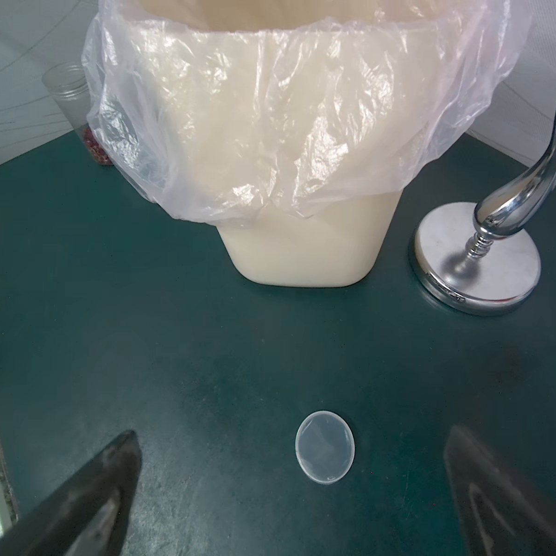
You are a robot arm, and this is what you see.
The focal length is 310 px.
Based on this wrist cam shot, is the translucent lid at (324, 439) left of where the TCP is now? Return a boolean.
False

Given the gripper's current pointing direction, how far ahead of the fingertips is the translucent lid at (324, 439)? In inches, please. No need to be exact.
6 inches

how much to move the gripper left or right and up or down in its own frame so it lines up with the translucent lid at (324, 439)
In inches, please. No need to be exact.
Right: 1 inch, down: 7 inches

